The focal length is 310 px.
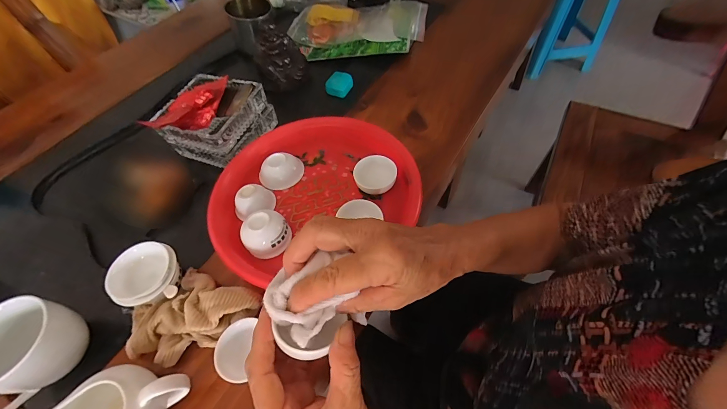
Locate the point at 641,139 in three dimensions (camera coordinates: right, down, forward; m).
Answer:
(0.780, -0.183, 0.860)

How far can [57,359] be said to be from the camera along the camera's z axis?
0.948 ft

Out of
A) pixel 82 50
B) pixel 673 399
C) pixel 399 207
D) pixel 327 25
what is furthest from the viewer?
pixel 82 50

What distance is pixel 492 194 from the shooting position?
1197 mm

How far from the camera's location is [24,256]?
40.0 centimetres

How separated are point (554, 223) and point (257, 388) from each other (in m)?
0.304

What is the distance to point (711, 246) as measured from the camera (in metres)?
0.189

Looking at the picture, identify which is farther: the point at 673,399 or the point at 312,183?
the point at 312,183

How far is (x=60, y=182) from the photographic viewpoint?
0.455 metres

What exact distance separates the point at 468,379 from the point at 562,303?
18.1 centimetres

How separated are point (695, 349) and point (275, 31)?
1.993ft

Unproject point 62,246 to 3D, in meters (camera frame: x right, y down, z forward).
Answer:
(-0.395, 0.055, 0.402)

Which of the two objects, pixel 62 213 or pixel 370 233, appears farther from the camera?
pixel 62 213

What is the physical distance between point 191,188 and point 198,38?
0.504m

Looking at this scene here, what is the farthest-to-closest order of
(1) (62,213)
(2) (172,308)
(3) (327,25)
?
(3) (327,25), (1) (62,213), (2) (172,308)

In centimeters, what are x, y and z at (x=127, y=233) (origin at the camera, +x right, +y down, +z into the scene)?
(-31.2, 3.8, 40.5)

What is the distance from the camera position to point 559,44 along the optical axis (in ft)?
5.379

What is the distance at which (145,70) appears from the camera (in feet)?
2.338

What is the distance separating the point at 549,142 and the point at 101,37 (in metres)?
1.885

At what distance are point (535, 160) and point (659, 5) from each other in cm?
103.0

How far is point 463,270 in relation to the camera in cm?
23.8

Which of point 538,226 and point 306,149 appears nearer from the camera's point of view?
point 538,226

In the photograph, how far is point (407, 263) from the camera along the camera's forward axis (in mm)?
203
